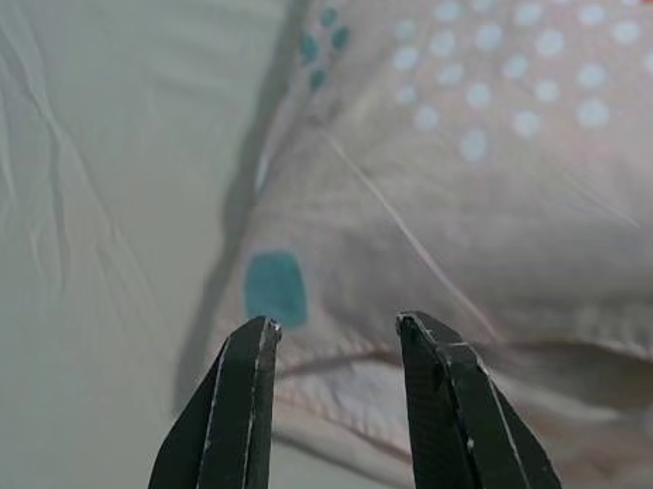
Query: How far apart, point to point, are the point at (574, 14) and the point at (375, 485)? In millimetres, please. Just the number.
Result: 265
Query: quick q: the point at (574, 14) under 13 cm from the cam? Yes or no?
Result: no
